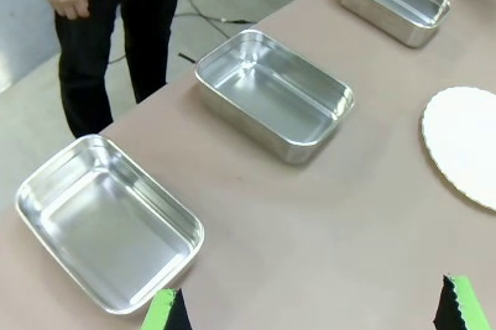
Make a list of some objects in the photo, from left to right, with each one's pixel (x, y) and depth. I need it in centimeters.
- silver metal tray: [118, 234]; 46.4 cm
- silver metal tray: [282, 101]; 59.7 cm

